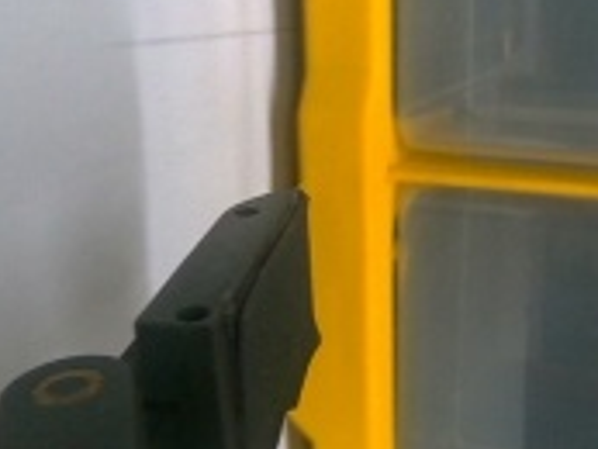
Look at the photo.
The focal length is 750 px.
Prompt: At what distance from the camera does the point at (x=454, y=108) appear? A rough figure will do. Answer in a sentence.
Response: From the lens, the point at (x=454, y=108) is about 0.16 m away.

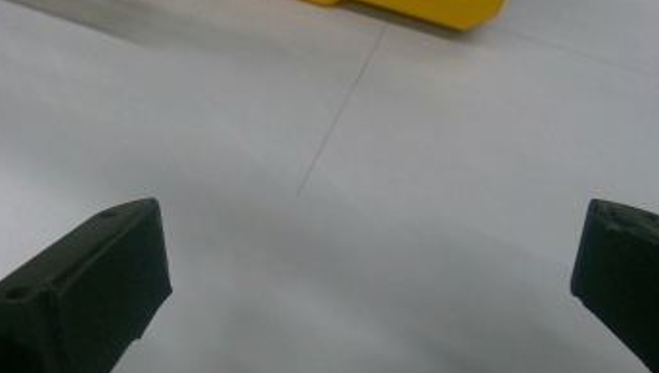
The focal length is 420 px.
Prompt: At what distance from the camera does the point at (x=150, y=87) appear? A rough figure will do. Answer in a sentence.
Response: From the lens, the point at (x=150, y=87) is about 0.17 m away.

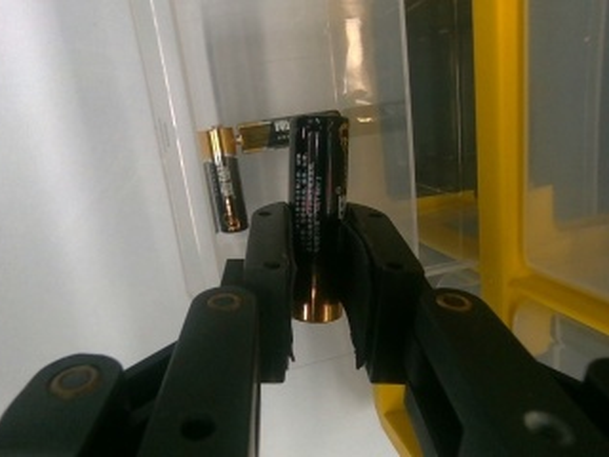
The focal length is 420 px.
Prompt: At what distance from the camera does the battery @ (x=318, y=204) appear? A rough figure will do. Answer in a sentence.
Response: From the lens, the battery @ (x=318, y=204) is about 0.10 m away.

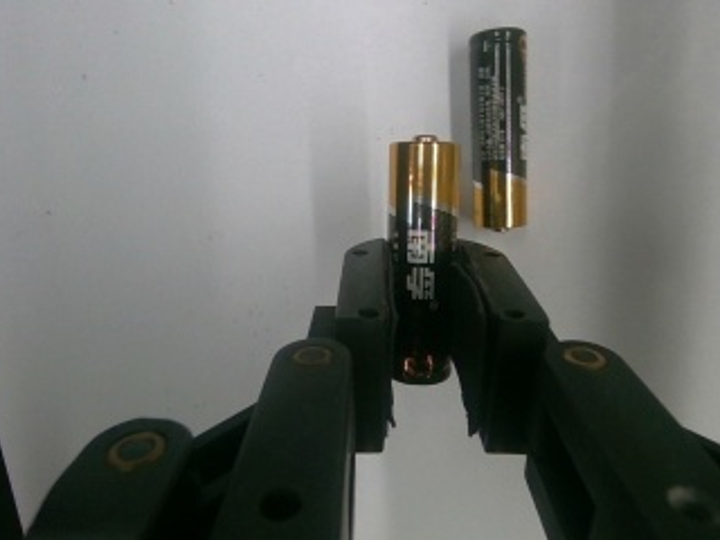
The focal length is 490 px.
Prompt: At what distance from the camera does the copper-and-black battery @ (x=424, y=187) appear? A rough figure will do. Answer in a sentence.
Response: From the lens, the copper-and-black battery @ (x=424, y=187) is about 0.09 m away.

